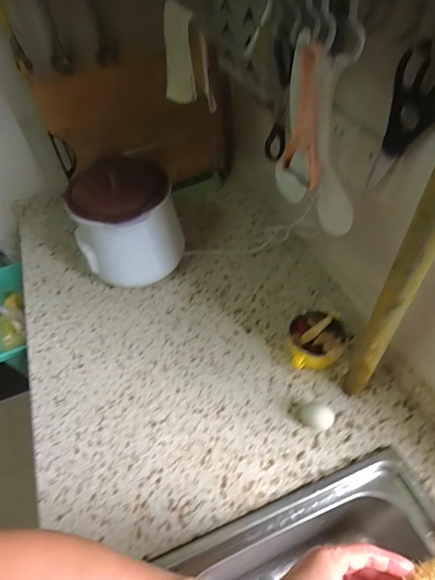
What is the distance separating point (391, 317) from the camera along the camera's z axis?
450mm

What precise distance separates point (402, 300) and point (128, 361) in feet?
1.568

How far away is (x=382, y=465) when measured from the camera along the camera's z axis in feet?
1.789

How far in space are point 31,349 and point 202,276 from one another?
37.0 centimetres

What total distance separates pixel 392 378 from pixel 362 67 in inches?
18.40

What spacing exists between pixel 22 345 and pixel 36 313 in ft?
0.269

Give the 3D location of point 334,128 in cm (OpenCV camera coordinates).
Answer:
(17.2, -23.8, 56.2)

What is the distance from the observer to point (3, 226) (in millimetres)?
1073

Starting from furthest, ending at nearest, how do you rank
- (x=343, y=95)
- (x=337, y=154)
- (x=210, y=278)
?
(x=210, y=278), (x=337, y=154), (x=343, y=95)

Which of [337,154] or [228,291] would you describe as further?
[228,291]

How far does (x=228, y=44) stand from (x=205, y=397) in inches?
21.96

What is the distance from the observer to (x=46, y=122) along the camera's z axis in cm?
83.3

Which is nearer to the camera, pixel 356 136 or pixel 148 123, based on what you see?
pixel 356 136

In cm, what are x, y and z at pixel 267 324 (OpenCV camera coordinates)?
(9.6, 6.6, 73.0)

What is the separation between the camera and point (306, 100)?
401 mm

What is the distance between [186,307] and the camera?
2.549 ft

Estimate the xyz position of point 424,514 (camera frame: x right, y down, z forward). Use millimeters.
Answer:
(275, 298, 508)

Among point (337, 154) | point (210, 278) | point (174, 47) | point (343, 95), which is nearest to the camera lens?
point (343, 95)

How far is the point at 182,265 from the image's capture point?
0.853m

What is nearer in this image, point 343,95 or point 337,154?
point 343,95

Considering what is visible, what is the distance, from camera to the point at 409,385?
0.604m

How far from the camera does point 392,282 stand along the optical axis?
41.1 cm

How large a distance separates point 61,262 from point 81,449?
0.463m
